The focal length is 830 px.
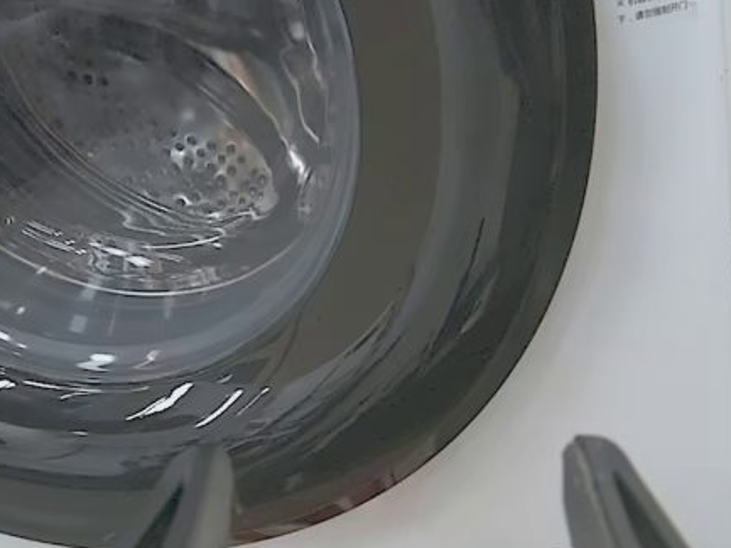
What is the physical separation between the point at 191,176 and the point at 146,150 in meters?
0.028

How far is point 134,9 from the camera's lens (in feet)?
1.387

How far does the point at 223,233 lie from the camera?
1.501ft

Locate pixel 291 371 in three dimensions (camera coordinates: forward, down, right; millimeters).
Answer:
(444, 52, -39)

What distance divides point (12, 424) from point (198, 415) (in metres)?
0.116

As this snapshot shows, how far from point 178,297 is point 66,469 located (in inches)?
4.83

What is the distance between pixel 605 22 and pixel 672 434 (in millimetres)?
226

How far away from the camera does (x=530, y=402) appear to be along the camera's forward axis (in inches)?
17.98

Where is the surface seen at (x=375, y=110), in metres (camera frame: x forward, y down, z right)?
(0.379, -0.070, 0.005)

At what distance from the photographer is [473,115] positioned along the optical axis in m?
0.359

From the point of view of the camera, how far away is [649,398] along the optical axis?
45.0 centimetres

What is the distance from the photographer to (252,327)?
451 millimetres

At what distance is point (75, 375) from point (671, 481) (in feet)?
1.152

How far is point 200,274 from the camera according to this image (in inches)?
18.30

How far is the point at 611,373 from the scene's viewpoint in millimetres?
445

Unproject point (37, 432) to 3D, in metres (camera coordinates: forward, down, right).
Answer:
(0.484, 0.092, -0.191)

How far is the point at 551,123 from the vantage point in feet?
1.146

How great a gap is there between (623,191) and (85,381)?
1.020 feet
